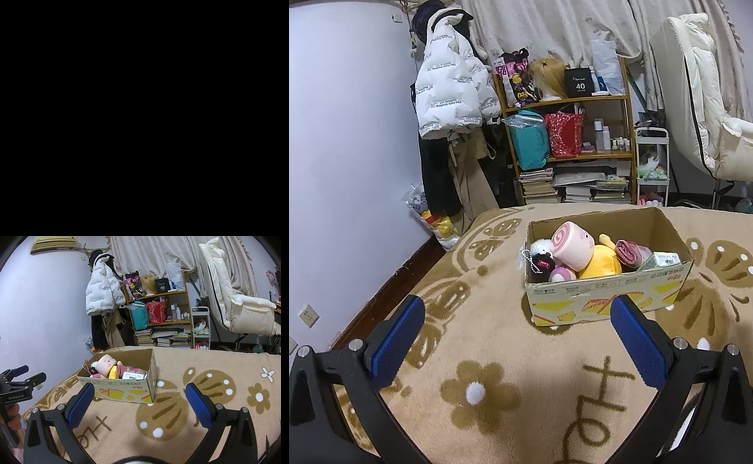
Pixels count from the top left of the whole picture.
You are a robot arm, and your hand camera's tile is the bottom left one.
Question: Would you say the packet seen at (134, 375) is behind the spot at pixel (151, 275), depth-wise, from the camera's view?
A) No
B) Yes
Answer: A

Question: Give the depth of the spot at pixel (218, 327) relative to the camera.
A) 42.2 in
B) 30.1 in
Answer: A

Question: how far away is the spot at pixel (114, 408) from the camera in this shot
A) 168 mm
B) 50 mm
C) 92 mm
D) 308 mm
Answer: D

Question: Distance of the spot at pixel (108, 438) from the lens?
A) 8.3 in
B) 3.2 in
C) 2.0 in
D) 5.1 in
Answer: A

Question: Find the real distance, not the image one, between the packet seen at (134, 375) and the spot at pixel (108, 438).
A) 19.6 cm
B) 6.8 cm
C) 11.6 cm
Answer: A

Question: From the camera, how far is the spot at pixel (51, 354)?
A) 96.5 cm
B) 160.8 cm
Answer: A

